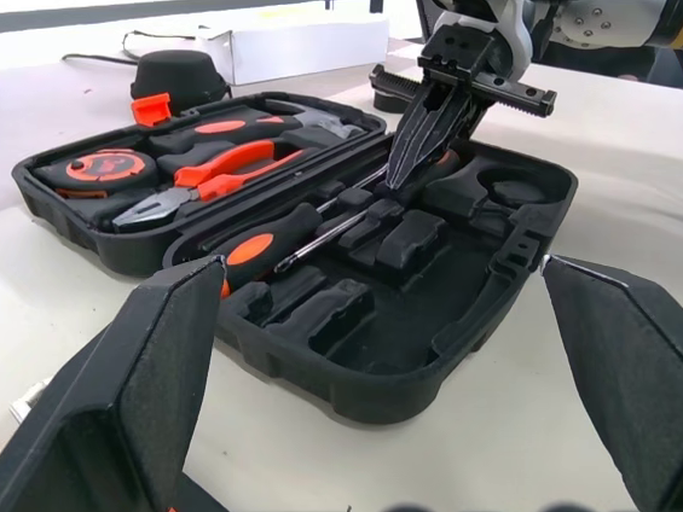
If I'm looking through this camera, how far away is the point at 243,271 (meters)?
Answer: It's roughly 0.222 meters from the lens.
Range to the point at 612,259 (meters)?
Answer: Somewhere near 0.284 meters.
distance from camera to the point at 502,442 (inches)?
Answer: Looks like 6.9 inches.
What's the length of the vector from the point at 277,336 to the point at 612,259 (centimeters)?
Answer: It's about 21.6 centimeters.
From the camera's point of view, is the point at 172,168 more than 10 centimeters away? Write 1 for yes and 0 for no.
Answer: 1
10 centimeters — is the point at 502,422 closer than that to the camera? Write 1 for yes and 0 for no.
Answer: 0
